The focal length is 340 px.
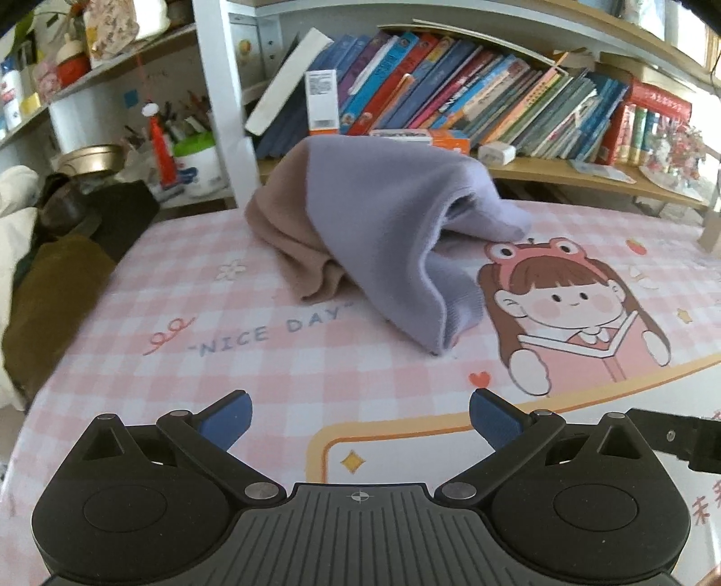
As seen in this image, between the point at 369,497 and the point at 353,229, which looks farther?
the point at 353,229

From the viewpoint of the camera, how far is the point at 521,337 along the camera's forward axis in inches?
10.31

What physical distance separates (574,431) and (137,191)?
62.0 centimetres

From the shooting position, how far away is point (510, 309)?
0.285 meters

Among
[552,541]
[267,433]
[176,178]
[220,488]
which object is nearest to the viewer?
[552,541]

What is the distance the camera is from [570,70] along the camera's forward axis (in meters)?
0.373

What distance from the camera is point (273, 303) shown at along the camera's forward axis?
310mm

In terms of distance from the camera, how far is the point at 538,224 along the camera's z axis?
0.391 m

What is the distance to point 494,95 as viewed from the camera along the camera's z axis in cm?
41.6

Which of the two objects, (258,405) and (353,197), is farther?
(353,197)

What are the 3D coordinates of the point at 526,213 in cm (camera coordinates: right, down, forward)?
(19.1, -11.3, 34.7)

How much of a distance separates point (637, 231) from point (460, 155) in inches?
14.96

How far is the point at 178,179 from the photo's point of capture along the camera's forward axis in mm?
488

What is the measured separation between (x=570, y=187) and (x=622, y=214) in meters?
0.212

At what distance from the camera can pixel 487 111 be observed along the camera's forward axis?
0.436m

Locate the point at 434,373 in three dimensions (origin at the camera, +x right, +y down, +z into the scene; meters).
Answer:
(0.054, 0.047, 0.244)

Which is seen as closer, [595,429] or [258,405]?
[595,429]

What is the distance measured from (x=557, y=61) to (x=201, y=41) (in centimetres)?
52.2

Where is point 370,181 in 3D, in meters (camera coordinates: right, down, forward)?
(0.007, -0.105, 0.259)

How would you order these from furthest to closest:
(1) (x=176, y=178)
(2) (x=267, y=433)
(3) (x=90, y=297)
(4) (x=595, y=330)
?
1. (1) (x=176, y=178)
2. (3) (x=90, y=297)
3. (4) (x=595, y=330)
4. (2) (x=267, y=433)

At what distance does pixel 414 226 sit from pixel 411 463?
15.7 centimetres

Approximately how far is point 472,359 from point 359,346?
0.090m

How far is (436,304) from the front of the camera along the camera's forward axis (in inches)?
9.27
